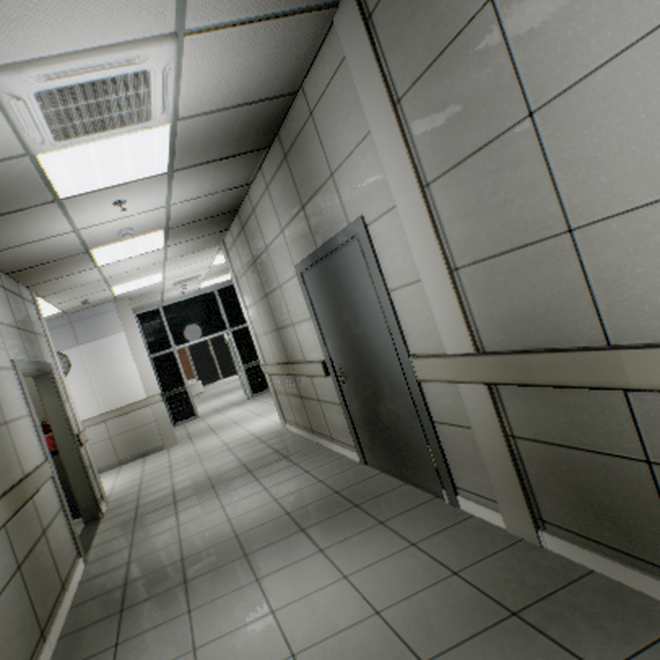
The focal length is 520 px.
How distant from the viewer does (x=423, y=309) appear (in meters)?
3.40

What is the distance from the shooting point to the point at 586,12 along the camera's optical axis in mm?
1829

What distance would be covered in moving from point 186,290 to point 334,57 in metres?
10.1

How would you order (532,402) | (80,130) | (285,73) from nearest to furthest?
(532,402) → (80,130) → (285,73)

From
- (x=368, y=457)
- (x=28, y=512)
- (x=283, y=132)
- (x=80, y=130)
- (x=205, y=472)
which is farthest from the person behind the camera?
(x=205, y=472)

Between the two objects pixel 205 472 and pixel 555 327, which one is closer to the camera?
pixel 555 327

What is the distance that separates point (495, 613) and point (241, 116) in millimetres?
3671

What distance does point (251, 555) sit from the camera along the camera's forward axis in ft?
13.3

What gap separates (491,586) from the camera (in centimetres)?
280

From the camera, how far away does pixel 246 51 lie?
10.3 ft

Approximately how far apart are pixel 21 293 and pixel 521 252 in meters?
6.30

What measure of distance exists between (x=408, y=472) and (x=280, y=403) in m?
4.36

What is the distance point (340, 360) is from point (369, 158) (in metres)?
2.21

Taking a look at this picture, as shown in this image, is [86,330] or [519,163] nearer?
[519,163]

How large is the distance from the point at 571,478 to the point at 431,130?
1.87 m

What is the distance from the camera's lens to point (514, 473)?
3.03 metres

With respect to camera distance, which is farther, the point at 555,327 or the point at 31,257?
the point at 31,257

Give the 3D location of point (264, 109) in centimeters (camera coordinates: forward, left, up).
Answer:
(407, 54, 173)

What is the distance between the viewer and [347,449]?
586 cm

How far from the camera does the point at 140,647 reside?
10.4 ft

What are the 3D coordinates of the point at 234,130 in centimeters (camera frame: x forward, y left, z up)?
(425, 80, 165)

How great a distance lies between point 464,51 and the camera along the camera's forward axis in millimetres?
2368

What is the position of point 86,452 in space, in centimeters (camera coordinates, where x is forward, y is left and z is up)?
(709, 349, -175)
